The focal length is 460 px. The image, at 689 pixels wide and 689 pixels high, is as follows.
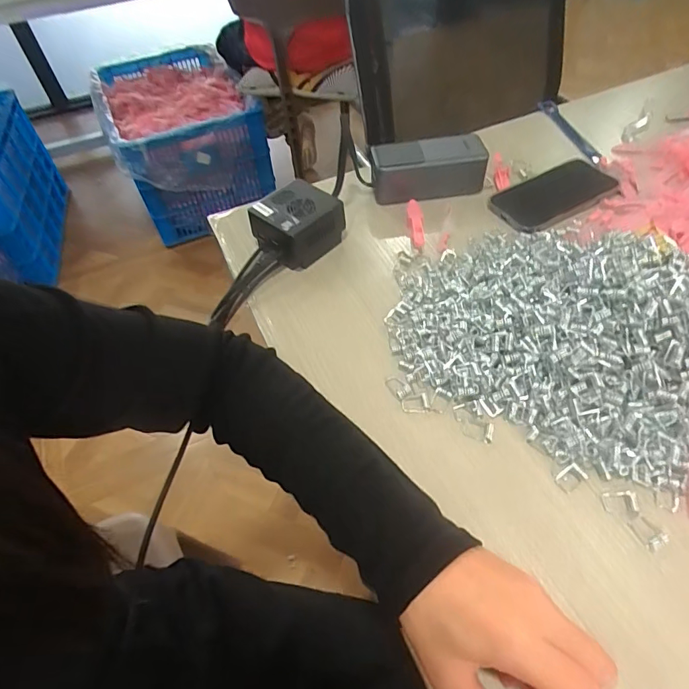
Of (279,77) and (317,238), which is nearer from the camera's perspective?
(317,238)

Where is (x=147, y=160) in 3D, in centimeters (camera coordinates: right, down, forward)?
(-54.5, -51.0, 126.9)

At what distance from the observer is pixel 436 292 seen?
0.445 metres

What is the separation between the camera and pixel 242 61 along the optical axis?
1330mm

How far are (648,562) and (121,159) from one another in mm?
1403

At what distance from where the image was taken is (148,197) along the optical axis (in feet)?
4.582

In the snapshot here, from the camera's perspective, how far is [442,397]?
1.257 feet

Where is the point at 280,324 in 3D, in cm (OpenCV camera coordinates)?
(-6.3, -2.0, 45.1)

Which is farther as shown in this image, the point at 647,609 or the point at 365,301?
the point at 365,301

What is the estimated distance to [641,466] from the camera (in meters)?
0.330

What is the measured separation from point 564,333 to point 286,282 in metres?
0.267

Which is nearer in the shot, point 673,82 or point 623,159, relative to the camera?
point 623,159

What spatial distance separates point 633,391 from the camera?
1.138 feet

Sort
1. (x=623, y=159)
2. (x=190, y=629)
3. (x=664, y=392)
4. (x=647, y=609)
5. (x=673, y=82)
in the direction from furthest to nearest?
(x=673, y=82)
(x=623, y=159)
(x=190, y=629)
(x=664, y=392)
(x=647, y=609)

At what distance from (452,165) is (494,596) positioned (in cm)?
42.5

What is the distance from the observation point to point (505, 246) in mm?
477

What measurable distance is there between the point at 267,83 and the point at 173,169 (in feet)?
1.178

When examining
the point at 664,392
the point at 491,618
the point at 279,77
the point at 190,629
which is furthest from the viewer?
the point at 279,77

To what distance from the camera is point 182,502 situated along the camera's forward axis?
1.064 metres

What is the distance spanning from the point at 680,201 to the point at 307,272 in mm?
399

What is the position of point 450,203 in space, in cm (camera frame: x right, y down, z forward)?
(12.4, -16.4, 53.4)

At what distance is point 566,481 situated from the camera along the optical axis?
1.104 ft

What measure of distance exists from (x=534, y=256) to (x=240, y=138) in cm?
117.5
